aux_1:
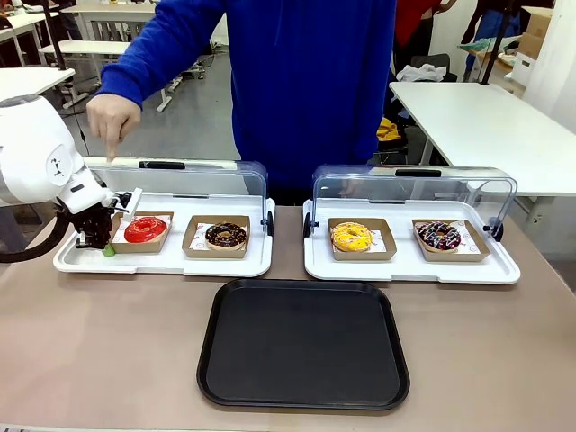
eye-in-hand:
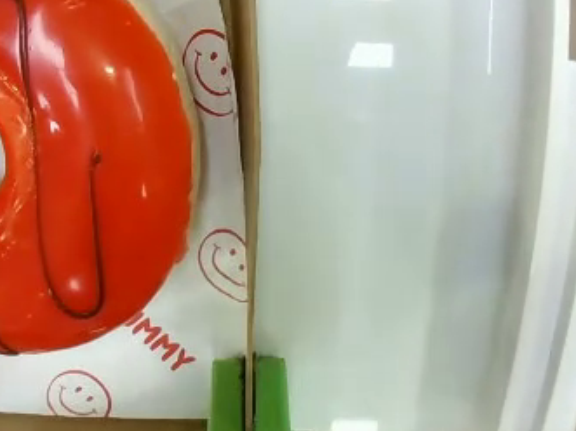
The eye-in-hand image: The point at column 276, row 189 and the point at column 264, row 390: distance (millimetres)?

44

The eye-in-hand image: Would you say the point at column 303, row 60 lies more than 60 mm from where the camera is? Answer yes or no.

Yes

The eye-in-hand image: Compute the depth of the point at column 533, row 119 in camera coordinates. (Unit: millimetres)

131

